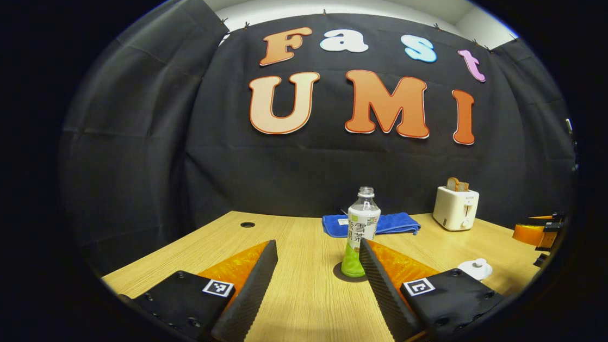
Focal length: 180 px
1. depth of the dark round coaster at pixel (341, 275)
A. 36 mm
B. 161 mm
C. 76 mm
B
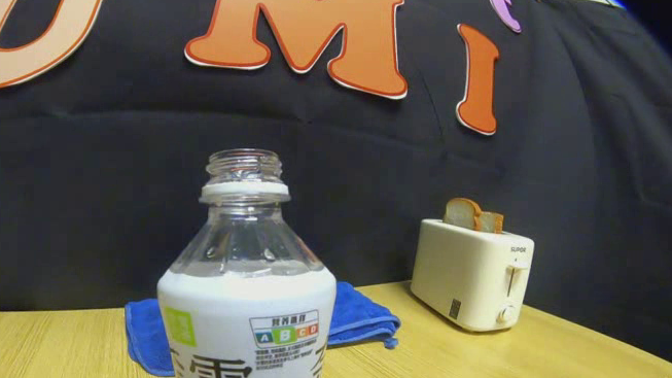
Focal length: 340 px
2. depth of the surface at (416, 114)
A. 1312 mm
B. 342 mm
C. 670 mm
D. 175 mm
B
